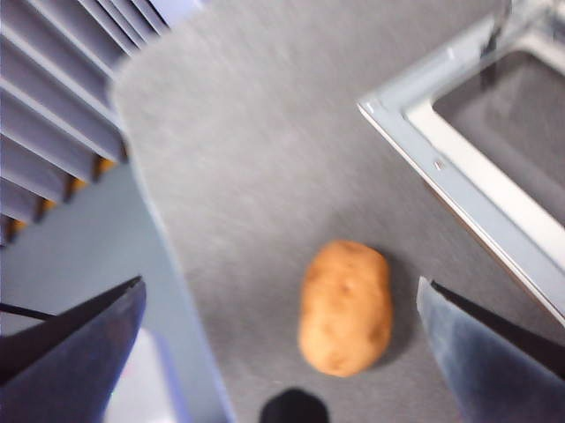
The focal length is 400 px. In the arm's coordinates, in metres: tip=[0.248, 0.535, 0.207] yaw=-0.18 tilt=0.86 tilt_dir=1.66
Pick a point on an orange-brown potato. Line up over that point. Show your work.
Orange-brown potato: pixel (346, 306)
Spot straight below the gripper: (350, 342)
Gap right in the picture ≈ -0.001 m
Gap up in the picture ≈ 0.021 m
Picture right, in the arm's axes = (cos(yaw), sin(yaw)) = (cos(-0.18), sin(-0.18)) = (0.984, -0.179)
Picture up, in the arm's axes = (-sin(yaw), cos(yaw)) = (0.179, 0.984)
Move = gap right × picture right + gap up × picture up = -0.001 × (0.984, -0.179) + 0.021 × (0.179, 0.984) = (0.003, 0.021) m
Target = tip + move = (0.248, 0.535) + (0.003, 0.021) = (0.251, 0.556) m
Length of the move = √(0.003² + 0.021²) = 0.021 m
Lined up before the move (within 0.02 m)? 0.021 ≥ 0.02, so no
